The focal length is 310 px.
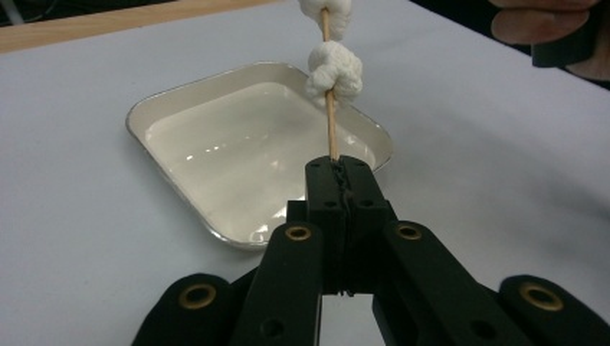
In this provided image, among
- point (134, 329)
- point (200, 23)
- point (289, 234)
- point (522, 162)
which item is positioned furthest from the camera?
point (200, 23)

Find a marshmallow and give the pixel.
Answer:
(331, 69)

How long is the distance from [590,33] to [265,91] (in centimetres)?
21.7

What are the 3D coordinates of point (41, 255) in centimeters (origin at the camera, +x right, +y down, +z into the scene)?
(-13.8, 4.3, 16.2)

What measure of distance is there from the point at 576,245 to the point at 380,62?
0.25 meters

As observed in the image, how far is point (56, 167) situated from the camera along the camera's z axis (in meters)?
0.20

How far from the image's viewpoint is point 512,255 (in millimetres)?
204

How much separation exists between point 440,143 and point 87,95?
297 mm

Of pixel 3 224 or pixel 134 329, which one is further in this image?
pixel 3 224

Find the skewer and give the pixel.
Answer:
[331,129]

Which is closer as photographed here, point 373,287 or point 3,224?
point 373,287

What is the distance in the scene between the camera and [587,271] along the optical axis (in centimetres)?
20.4

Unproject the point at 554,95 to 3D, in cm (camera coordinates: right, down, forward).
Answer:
(29.1, -9.0, 36.1)

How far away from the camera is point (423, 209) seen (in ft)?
0.72

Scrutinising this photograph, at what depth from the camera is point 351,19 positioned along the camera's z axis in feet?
1.37

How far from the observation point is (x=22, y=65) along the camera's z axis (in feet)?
0.86

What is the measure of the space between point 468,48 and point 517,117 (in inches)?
5.68

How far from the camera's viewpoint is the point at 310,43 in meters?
0.36

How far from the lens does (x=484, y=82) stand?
35.7 cm
